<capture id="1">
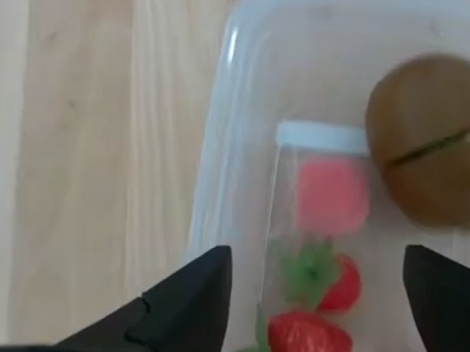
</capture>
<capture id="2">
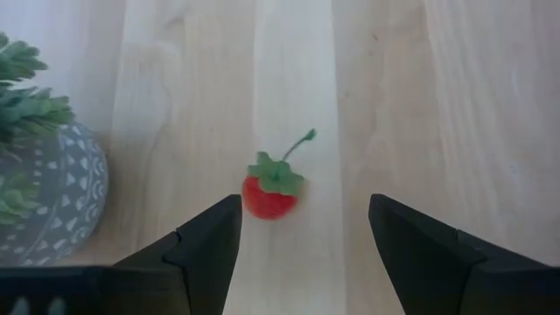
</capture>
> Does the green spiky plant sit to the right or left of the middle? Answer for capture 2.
Left.
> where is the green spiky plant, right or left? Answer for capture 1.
Right.
